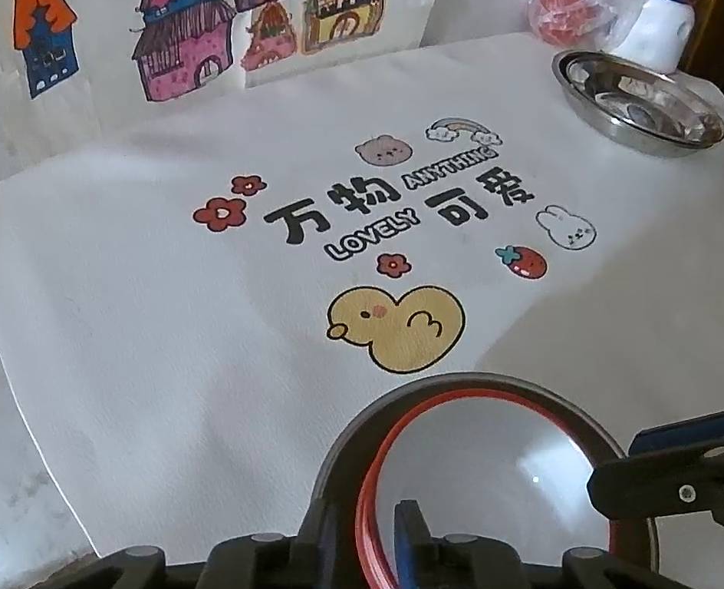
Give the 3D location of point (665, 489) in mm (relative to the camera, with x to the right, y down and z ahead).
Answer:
(88, 53, 141)

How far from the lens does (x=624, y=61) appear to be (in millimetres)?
520

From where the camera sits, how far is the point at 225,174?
1.206 feet

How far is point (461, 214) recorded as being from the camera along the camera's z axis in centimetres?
36.3

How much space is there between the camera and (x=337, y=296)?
307 millimetres

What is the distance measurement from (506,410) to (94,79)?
0.35 metres

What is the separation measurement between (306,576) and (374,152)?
340 millimetres

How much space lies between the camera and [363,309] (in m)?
0.30

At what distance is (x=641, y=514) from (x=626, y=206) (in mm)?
300

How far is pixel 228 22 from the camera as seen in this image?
397mm

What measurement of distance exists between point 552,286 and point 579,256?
0.04 m

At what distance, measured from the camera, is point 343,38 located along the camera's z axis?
0.47 meters

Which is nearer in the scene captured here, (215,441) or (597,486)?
(597,486)

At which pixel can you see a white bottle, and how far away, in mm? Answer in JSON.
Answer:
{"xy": [667, 10], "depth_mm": 522}

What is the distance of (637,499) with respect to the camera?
15.2 centimetres

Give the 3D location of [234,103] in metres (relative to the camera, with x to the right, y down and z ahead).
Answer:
(-0.099, -0.152, 0.427)

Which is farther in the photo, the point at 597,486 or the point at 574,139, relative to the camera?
the point at 574,139

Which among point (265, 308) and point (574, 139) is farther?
point (574, 139)

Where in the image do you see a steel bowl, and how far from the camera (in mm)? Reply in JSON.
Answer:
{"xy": [640, 102], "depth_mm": 499}

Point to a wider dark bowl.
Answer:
(357, 436)
